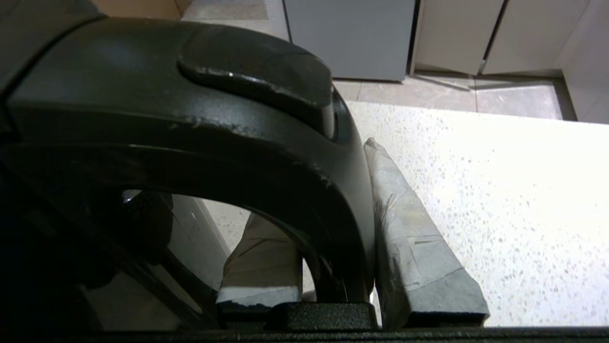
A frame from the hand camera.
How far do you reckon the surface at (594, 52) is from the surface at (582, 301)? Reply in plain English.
The distance from the surface at (594, 52) to the surface at (582, 301) is 1418 mm.
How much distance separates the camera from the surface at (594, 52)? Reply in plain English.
The depth at the surface at (594, 52) is 1190 mm.
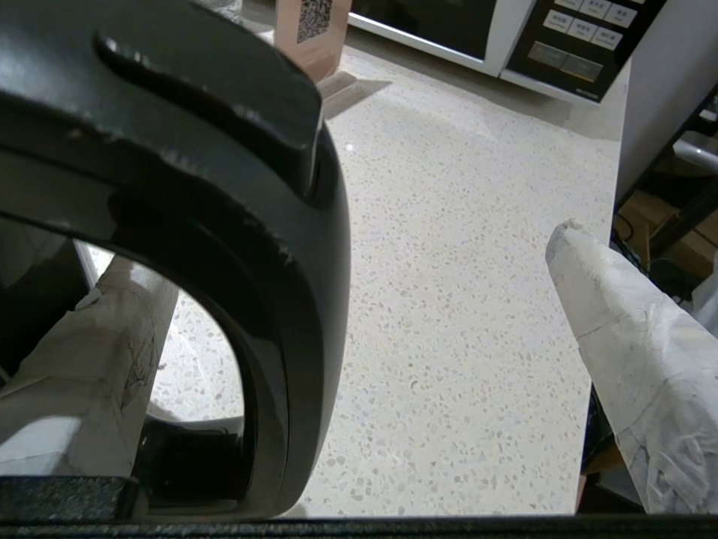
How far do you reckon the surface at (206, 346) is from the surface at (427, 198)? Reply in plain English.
The distance from the surface at (206, 346) to the surface at (427, 198) is 210 mm.
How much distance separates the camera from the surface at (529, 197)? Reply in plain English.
The depth at the surface at (529, 197) is 414 mm.
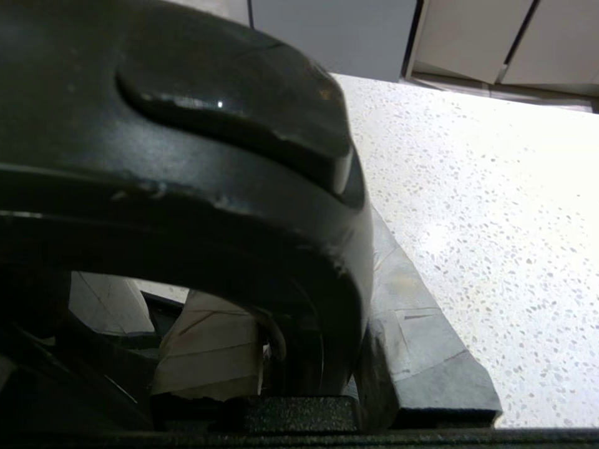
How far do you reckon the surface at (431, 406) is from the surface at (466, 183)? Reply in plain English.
The distance from the surface at (431, 406) to the surface at (466, 183) is 283 mm.
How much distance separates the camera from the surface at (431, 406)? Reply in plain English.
The depth at the surface at (431, 406) is 68 mm.
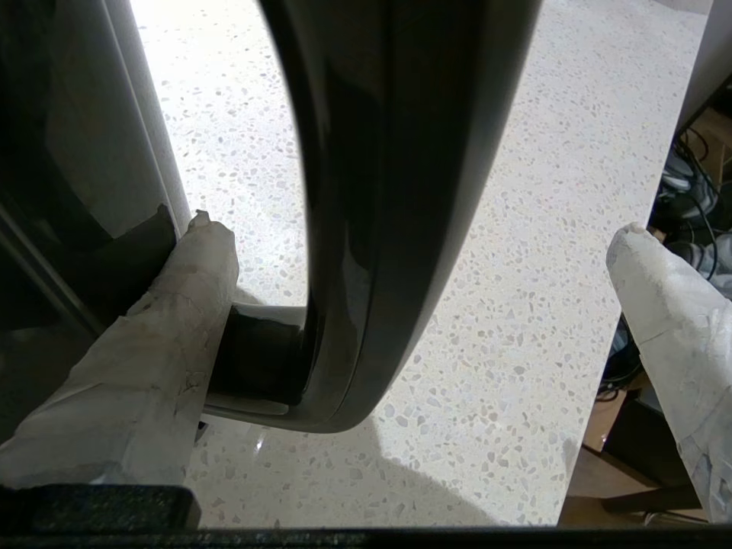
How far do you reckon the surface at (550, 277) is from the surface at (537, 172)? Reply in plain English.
The distance from the surface at (550, 277) to the surface at (537, 172) is 73 mm.
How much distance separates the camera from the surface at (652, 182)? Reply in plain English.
The depth at the surface at (652, 182) is 304 mm.
